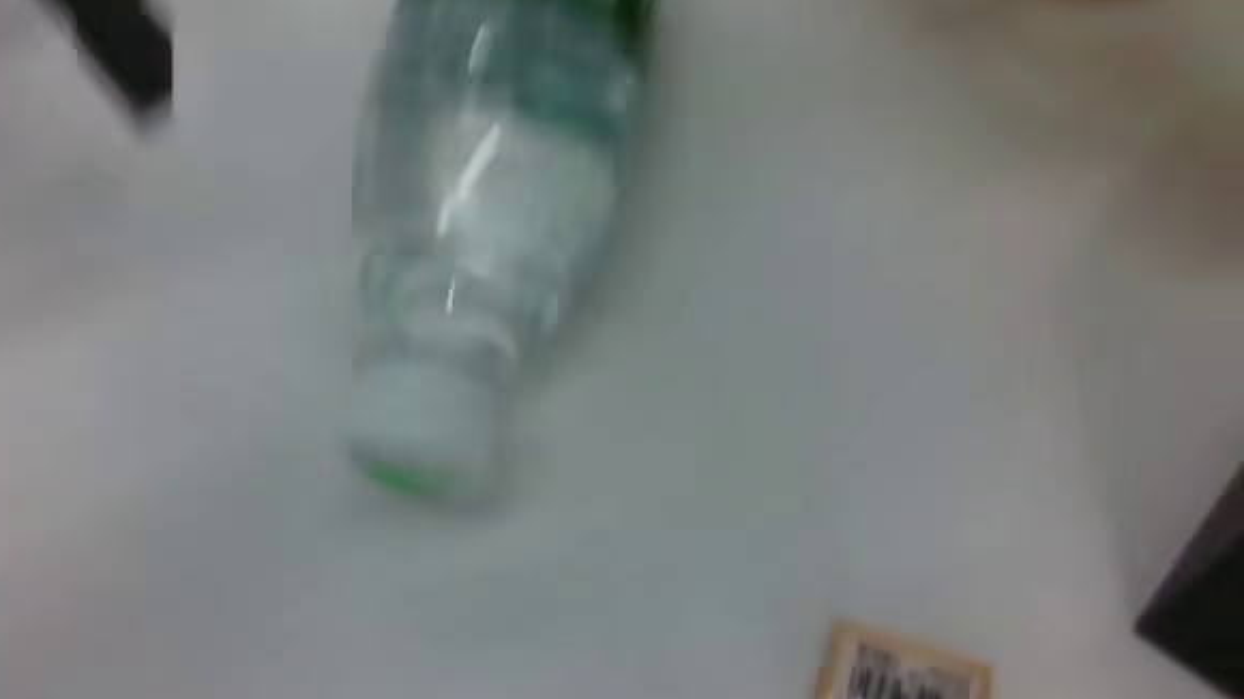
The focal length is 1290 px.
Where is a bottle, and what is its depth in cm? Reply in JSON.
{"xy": [517, 144], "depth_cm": 27.0}
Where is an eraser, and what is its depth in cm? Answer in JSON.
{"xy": [901, 691], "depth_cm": 25.9}
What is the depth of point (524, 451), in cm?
29.4
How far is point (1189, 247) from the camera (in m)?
0.305
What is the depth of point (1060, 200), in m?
0.312
